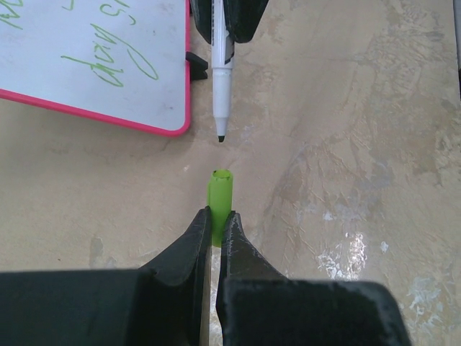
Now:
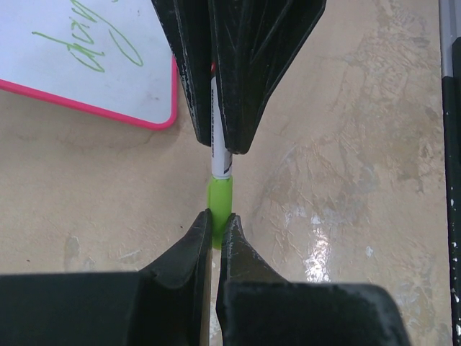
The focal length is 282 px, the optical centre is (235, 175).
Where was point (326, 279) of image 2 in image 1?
[340, 274]
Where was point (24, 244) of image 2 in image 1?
[56, 245]
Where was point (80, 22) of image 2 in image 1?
[102, 45]
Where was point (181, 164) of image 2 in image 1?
[195, 168]
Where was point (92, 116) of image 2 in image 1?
[115, 128]
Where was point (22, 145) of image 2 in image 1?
[55, 157]
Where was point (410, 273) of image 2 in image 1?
[430, 268]
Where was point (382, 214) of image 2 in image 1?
[398, 209]
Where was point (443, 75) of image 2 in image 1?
[459, 67]
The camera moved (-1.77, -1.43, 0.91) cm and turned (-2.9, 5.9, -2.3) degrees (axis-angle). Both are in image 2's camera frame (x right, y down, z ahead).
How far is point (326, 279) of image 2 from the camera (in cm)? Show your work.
In image 1: (340, 274)
Lens distortion: small
Without the rotation = (340, 274) rotated by (2.9, -5.9, 2.3) degrees = (303, 259)
Disparity in x = 303 − 326 = -23 px
Pixels from centre = 303 − 235 = 68 px
Depth = (focal length × move right − pixels from centre × move ahead) / disparity = (282 × (-1.77) − 68 × 0.91) / (-23) = (-499.14 − 61.88) / (-23) = -561.02 / (-23) = 24.4 cm
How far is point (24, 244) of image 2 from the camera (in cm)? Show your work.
In image 1: (56, 245)
Lens distortion: small
Without the rotation = (56, 245) rotated by (2.9, -5.9, 2.3) degrees = (12, 226)
Disparity in y = 226 − 244 = -18 px
Pixels from centre = 226 − 175 = 51 px
Depth = (focal length × move down − pixels from centre × move ahead) / disparity = (282 × (-1.43) − 51 × 0.91) / (-18) = (-403.26 − 46.41) / (-18) = -449.67 / (-18) = 25.0 cm
